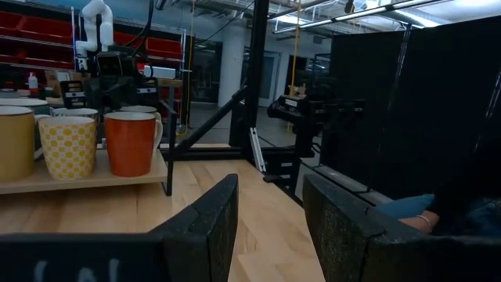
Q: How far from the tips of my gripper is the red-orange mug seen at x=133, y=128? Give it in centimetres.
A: 43.3 centimetres
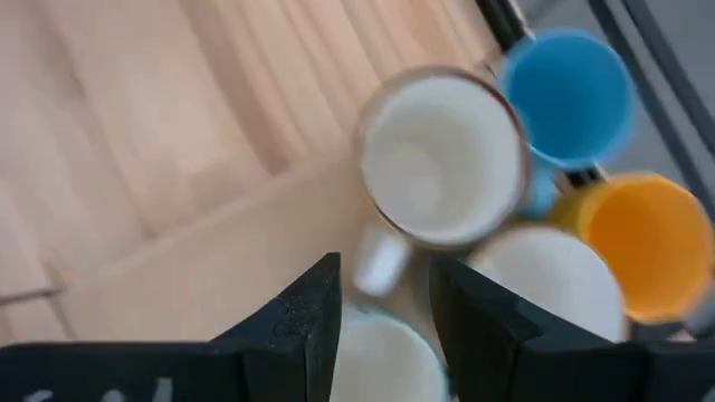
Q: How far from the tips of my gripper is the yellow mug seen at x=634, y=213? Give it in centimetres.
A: 21.8 centimetres
